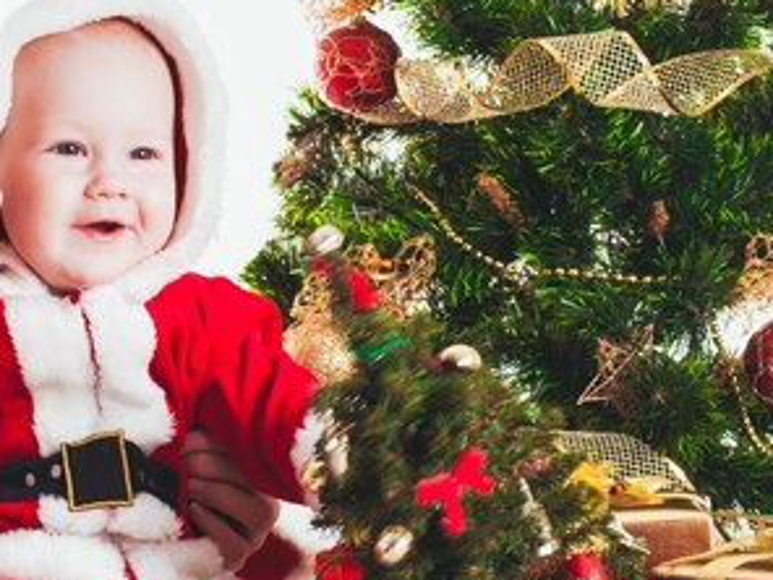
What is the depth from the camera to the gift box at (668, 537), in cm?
130.5
